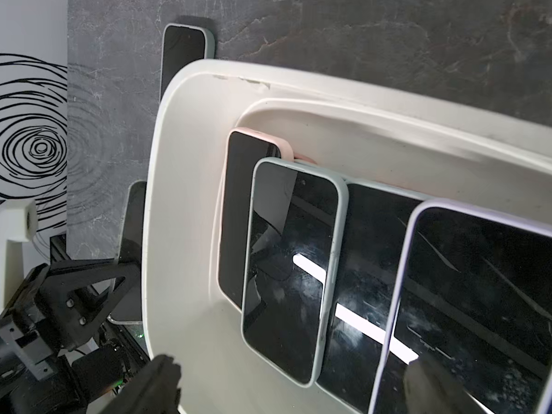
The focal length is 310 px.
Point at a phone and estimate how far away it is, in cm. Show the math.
Position in the image: (300, 195)
Edge pixels: (274, 367), (303, 164)
Span in the image = √((303 − 274)² + (367 − 164)²) = 205 px
Actual span ≈ 14.8 cm
Distance from the camera = focal length × actual span / span in the image = 310 × 14.8 / 205 = 22.4 cm
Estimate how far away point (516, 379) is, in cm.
14.6
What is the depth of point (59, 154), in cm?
60.3
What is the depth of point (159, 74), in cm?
36.2
